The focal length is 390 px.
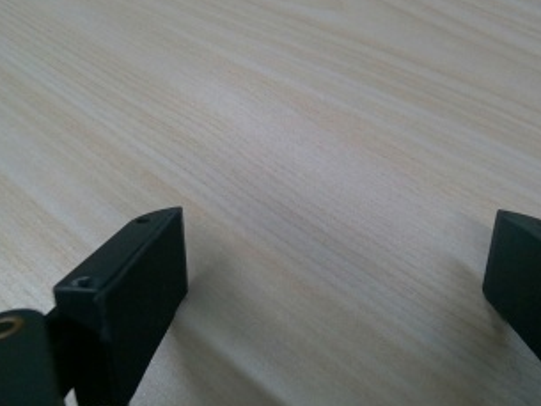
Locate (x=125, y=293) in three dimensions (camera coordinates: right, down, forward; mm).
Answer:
(-23, 14, 64)

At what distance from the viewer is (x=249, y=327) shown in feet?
0.325

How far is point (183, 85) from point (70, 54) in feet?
0.161

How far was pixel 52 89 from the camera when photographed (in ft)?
0.470

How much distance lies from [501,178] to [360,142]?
4.5 centimetres

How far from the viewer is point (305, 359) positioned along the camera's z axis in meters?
0.094

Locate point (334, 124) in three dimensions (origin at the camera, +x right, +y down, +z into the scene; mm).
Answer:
(22, -26, 128)

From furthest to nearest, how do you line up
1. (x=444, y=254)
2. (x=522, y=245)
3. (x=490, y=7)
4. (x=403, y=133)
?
(x=490, y=7)
(x=403, y=133)
(x=444, y=254)
(x=522, y=245)

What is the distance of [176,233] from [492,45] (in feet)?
0.455

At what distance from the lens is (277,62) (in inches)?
5.65

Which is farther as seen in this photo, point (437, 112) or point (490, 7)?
point (490, 7)

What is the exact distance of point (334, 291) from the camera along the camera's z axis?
10.2 centimetres

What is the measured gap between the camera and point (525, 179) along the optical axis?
0.114m

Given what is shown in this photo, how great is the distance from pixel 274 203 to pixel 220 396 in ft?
0.174

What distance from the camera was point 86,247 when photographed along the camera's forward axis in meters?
0.113

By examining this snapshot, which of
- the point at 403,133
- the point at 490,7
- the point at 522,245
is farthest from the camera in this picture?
the point at 490,7

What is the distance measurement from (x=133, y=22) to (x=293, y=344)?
0.458ft

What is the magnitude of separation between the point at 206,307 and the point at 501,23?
0.509 feet

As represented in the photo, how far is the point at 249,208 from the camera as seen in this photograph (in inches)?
4.53

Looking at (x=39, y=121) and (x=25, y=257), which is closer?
(x=25, y=257)

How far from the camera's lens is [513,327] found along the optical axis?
0.248ft

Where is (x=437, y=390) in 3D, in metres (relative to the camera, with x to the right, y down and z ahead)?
(0.040, 0.045, 0.089)
